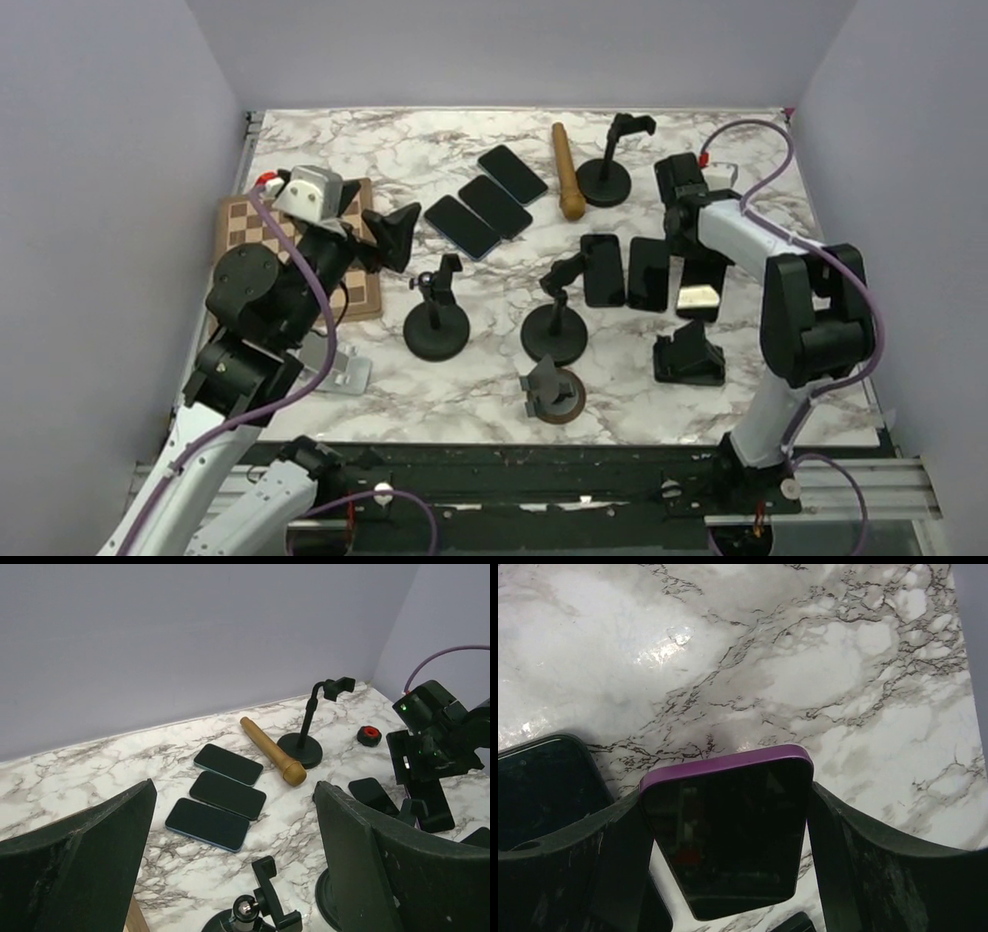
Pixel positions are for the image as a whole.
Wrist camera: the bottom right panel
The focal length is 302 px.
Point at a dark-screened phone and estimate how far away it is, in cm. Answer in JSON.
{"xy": [727, 832], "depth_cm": 13.4}
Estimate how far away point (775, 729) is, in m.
0.20
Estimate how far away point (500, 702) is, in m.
0.15
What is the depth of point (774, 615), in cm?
18.8
